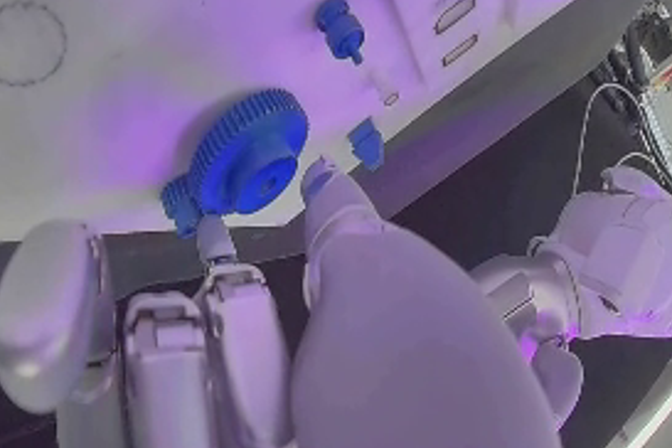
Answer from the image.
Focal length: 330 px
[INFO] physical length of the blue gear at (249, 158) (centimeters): 5.7
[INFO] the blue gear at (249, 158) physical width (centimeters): 4.0
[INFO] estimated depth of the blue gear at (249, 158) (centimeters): 13.8
